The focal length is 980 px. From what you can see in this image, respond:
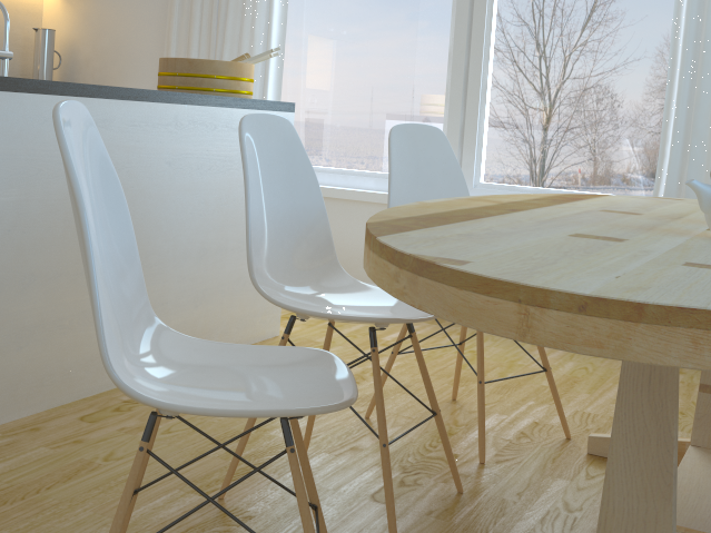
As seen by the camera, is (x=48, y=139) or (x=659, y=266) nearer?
(x=659, y=266)

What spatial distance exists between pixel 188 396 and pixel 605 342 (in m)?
0.71

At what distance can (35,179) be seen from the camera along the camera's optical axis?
8.78 feet

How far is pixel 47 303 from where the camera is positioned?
2.80 m

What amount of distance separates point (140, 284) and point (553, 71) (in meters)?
3.23

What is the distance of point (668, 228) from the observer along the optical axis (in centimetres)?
199

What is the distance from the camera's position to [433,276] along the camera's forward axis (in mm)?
1266

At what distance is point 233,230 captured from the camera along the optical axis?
3.64m

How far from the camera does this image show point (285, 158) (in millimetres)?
2491

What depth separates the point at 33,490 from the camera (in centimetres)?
229

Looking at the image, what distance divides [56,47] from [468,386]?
3582 millimetres

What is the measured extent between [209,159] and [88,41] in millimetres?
2632

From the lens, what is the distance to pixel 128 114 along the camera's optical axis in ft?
9.83

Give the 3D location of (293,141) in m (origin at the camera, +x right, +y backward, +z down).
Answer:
(-0.16, -2.52, -0.32)

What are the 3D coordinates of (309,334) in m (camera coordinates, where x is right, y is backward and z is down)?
(-0.19, -4.13, 0.28)

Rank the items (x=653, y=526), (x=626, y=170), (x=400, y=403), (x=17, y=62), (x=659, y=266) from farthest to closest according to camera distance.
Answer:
(x=17, y=62) → (x=626, y=170) → (x=400, y=403) → (x=653, y=526) → (x=659, y=266)

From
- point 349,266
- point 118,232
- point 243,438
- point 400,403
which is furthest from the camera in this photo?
point 349,266

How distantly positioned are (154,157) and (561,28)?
7.41ft

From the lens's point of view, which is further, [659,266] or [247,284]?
[247,284]

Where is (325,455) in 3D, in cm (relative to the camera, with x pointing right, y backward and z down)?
(-8, -270, 50)

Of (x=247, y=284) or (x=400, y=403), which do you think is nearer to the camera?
(x=400, y=403)

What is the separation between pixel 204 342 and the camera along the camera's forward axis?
182cm

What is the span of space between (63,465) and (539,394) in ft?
5.58
